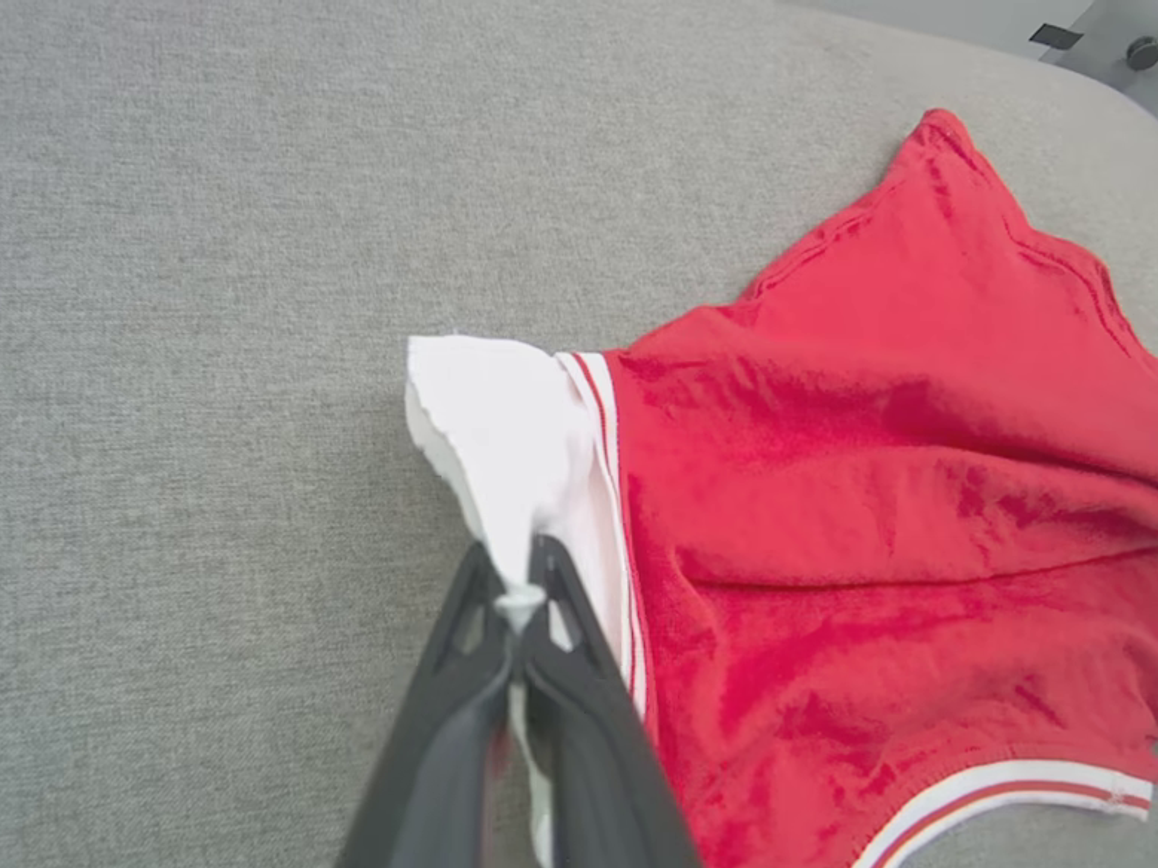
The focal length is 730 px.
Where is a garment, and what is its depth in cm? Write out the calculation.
Pixel: (941, 559)
Endpoints: (774, 262), (1095, 809)
Size in the image = √((1095 − 774)² + (809 − 262)²) = 634 px
Real size ≈ 22.6 cm
Distance from the camera = focal length × real size / size in the image = 730 × 22.6 / 634 = 26.0 cm
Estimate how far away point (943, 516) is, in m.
0.243
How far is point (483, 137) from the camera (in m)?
0.274
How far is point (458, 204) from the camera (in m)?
0.255
